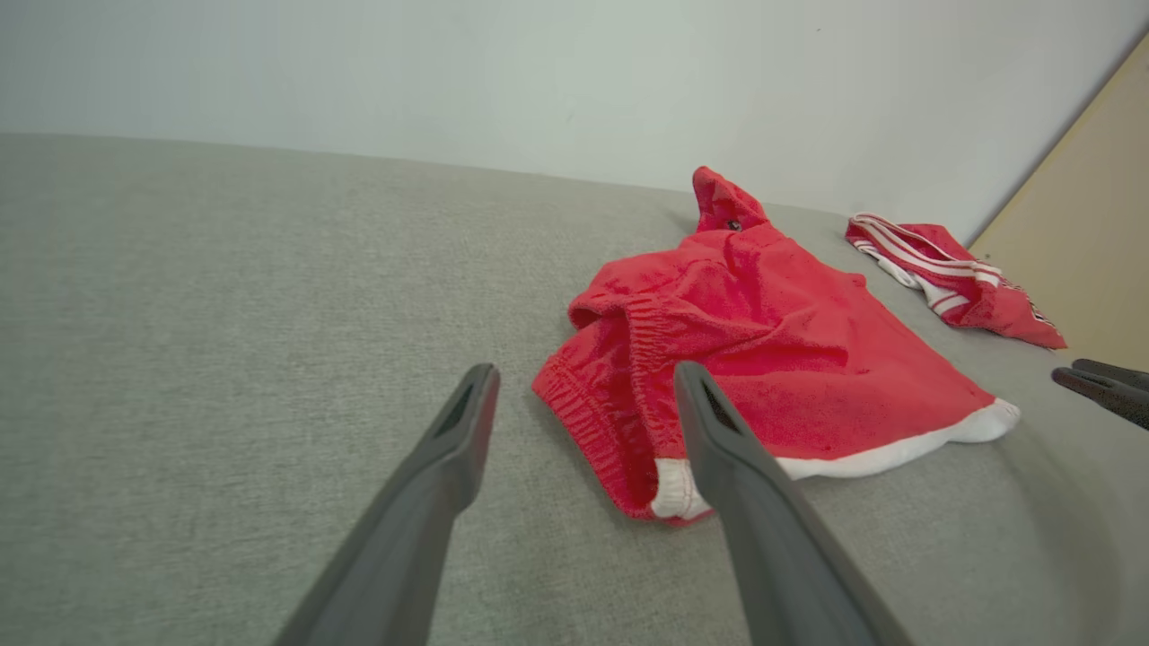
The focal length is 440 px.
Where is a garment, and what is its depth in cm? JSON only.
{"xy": [975, 299], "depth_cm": 35.1}
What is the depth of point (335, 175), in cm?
28.4
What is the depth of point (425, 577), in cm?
6.4
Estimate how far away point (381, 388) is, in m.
0.17
